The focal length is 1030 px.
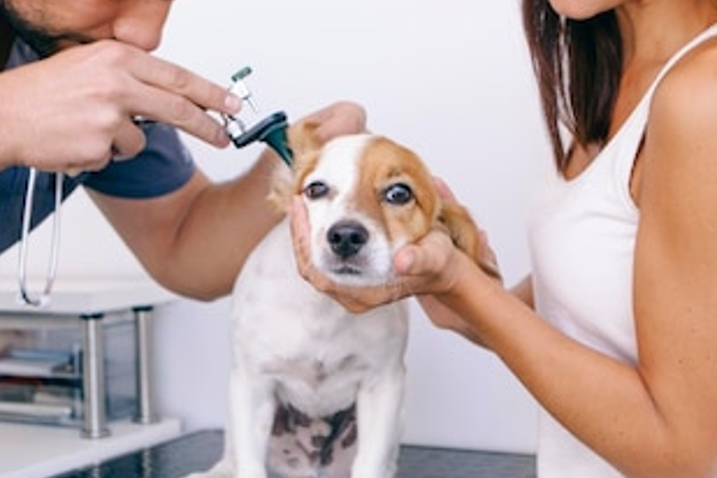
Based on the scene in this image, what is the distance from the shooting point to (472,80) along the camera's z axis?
5.25 feet

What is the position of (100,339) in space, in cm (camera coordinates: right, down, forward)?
(-43, 17, 170)

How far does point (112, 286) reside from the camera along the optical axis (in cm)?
171

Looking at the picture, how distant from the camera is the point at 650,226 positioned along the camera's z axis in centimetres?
78

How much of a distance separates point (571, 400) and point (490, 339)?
3.7 inches

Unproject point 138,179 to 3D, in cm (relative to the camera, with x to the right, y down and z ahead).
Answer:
(-29, -8, 133)

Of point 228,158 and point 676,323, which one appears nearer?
point 676,323

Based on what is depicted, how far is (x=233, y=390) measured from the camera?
124 cm

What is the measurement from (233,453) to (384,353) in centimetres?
23

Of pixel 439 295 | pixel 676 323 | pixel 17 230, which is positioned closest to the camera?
pixel 676 323

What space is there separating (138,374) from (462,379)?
0.57 m

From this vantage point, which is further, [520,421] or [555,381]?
[520,421]

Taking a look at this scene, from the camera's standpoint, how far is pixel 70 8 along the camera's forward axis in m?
1.01

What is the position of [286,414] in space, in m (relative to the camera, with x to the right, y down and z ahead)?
(-0.09, 0.23, 1.34)

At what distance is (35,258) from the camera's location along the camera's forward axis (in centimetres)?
197

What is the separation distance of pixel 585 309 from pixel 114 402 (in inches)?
45.4

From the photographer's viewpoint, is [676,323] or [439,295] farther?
[439,295]

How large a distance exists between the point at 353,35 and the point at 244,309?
0.62 metres

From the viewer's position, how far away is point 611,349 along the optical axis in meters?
0.88

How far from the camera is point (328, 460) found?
136cm

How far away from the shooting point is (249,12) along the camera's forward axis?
1760 millimetres

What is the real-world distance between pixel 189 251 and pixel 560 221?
2.12 ft

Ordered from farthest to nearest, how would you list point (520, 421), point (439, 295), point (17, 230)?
point (520, 421) > point (17, 230) > point (439, 295)
